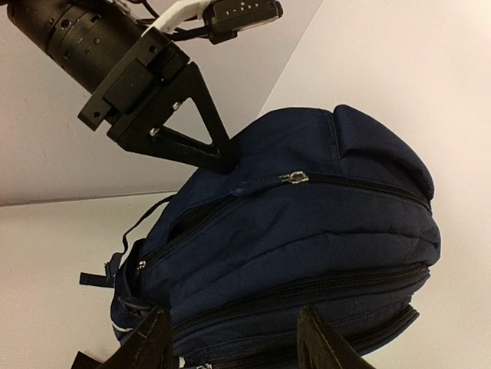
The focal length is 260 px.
The alignment correction needed for the black zipper @ 364,340 in the gripper frame is 9 centimeters to the right and 9 centimeters down.
Laterally, the bag @ 319,222 lies away from the gripper tips by 5 centimeters to the right.
I need to move sideways to line up with the zip @ 331,284, and the move is 6 centimeters to the right.
